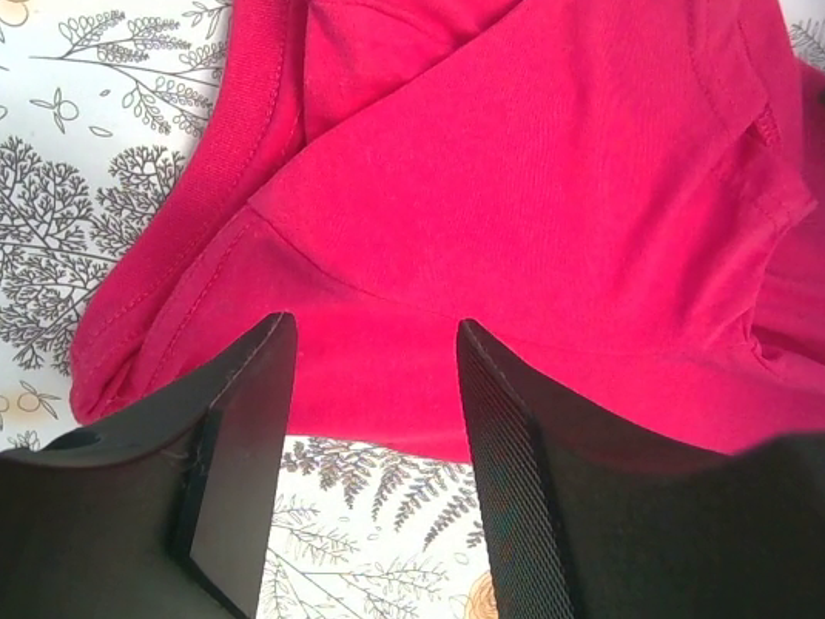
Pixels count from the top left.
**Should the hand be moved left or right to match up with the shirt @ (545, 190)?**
right

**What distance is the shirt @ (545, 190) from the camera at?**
217 millimeters

